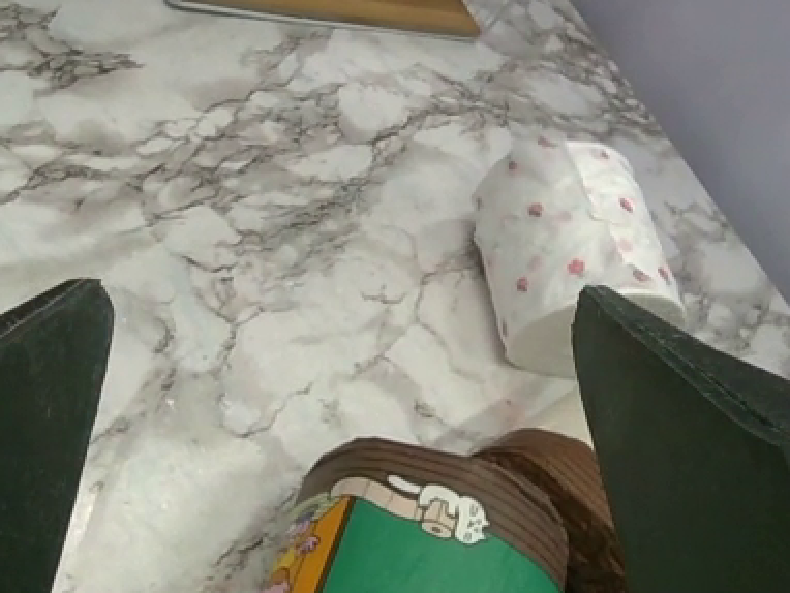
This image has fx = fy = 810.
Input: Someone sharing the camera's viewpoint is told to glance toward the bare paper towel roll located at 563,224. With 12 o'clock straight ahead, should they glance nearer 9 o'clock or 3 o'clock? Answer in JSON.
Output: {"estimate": "3 o'clock"}
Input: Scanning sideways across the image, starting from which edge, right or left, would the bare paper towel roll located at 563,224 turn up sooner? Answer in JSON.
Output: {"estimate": "right"}
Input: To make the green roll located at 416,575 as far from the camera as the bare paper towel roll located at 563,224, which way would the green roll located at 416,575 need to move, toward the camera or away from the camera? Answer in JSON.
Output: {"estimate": "away from the camera"}
